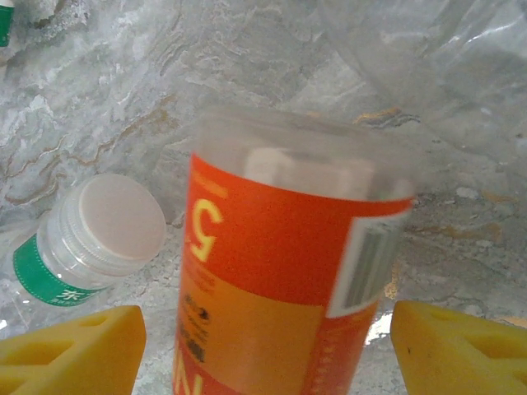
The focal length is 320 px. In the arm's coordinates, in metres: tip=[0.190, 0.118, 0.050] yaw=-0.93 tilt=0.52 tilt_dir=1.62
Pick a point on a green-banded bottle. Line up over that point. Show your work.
Green-banded bottle: pixel (91, 234)
Going straight down, the gripper lands at: (268, 319)
Gap right in the picture ≈ -0.062 m
Gap up in the picture ≈ 0.021 m
Picture right, in the arm's axes = (cos(yaw), sin(yaw)) = (cos(-0.93), sin(-0.93)) = (0.598, -0.802)
Picture up, in the arm's axes = (-sin(yaw), cos(yaw)) = (0.802, 0.598)
Move = gap right * picture right + gap up * picture up = -0.062 * (0.598, -0.802) + 0.021 * (0.802, 0.598) = (-0.020, 0.062) m
Goal = tip + move = (0.190, 0.118) + (-0.020, 0.062) = (0.170, 0.180) m
Distance to move = sqrt((-0.020)^2 + 0.062^2) = 0.065 m
Lined up to begin with (within 0.02 m)? 0.065 >= 0.02, so no
